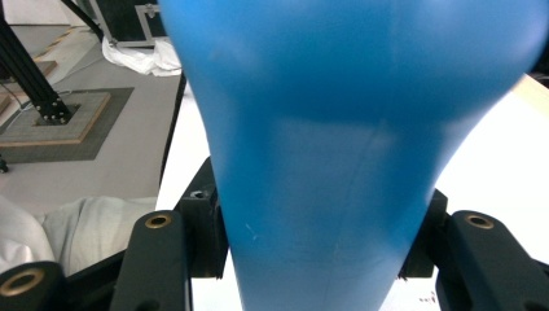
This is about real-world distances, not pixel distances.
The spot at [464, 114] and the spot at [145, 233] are 6.7 cm apart.
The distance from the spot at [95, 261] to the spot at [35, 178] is 114.1 cm.
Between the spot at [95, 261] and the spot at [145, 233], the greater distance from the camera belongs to the spot at [95, 261].
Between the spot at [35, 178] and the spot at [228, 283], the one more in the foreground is the spot at [228, 283].
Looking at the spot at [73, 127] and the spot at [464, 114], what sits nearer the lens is the spot at [464, 114].
